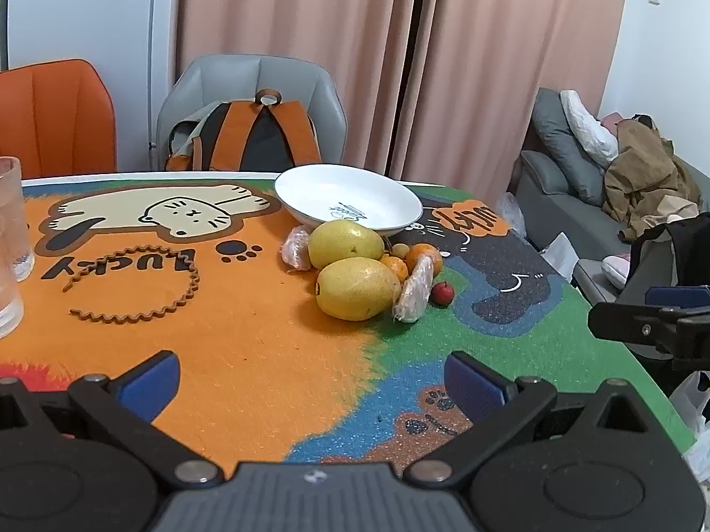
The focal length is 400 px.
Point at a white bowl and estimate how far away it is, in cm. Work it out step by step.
Position in the image: (319, 194)
Edge pixels: (276, 193), (421, 204)
Size in the image = sqrt((421 - 276)^2 + (204 - 193)^2) = 145 px
Real size ≈ 20.6 cm
Depth = focal length * real size / size in the image = 400 * 20.6 / 145 = 56.8 cm
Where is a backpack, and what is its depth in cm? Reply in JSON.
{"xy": [226, 136], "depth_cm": 86.7}
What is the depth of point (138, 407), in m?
0.101
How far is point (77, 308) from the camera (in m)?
0.347
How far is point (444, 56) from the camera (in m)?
1.616
